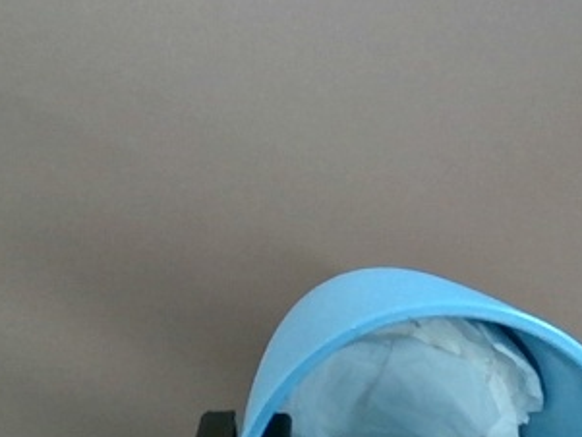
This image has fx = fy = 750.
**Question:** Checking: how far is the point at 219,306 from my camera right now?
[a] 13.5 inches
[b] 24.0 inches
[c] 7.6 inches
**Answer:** a

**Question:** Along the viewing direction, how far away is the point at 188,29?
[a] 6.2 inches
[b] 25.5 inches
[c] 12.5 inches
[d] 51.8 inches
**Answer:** c

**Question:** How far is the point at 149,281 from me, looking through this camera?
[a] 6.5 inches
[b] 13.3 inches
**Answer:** b

